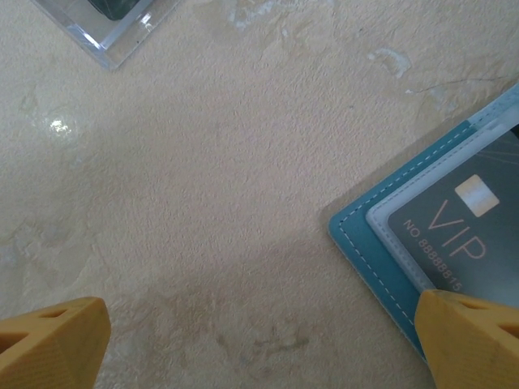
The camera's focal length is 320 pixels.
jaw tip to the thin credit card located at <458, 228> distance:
6.6 centimetres
